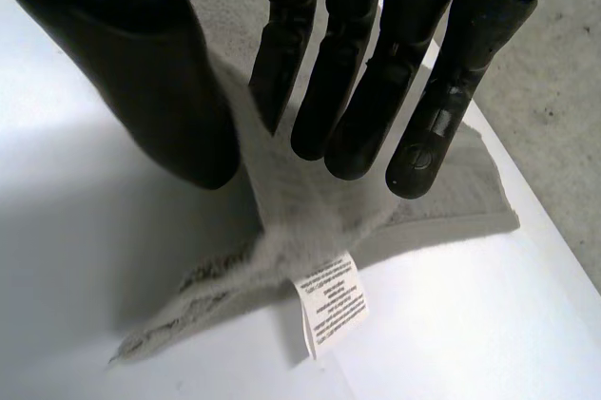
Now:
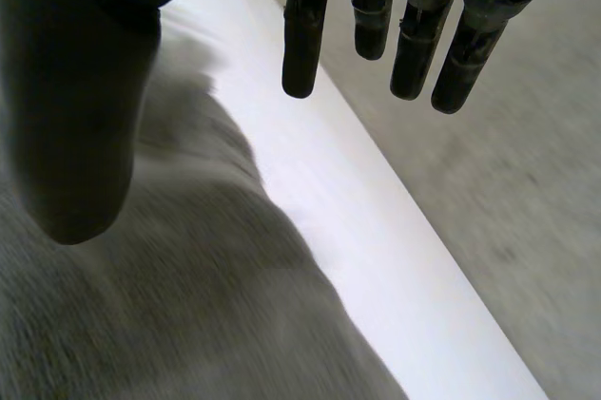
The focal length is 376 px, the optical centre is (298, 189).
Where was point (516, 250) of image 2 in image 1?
[558, 110]
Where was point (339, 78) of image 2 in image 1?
out of view
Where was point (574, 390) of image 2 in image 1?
out of view
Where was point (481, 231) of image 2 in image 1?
[522, 93]
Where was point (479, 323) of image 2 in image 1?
[512, 180]
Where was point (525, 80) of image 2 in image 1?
out of view
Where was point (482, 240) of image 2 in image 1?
[522, 103]
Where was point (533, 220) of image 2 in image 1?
[581, 76]
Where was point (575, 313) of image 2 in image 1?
out of view
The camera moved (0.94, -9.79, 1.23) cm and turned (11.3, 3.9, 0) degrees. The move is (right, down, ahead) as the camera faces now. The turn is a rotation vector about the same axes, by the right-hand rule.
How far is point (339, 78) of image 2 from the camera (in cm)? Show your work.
Same point in image 1: out of view, so can't triangulate
Depth by eye: about 75.5 cm
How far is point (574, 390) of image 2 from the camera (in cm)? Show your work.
Same point in image 1: out of view, so can't triangulate
Depth by eye: about 52.5 cm
